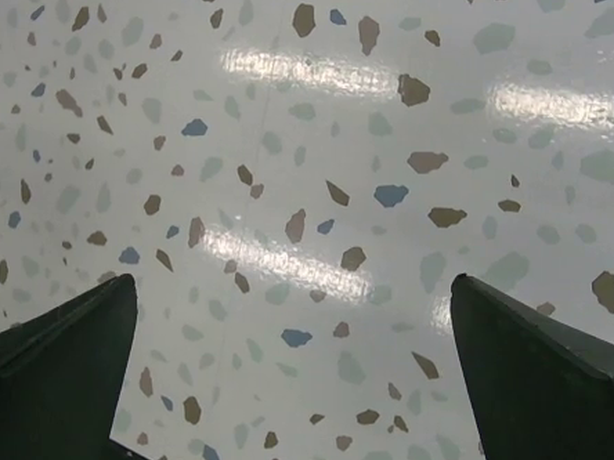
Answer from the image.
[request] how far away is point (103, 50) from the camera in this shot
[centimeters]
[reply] 37.4 centimeters.
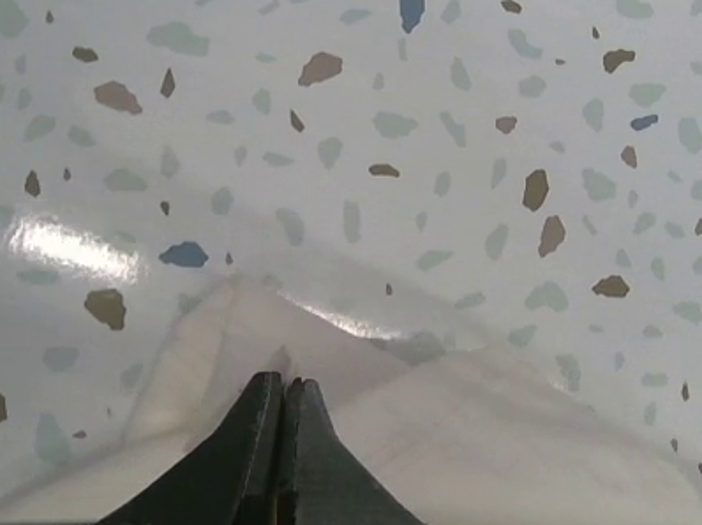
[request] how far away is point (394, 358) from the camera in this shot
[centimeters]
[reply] 30.9 centimeters.
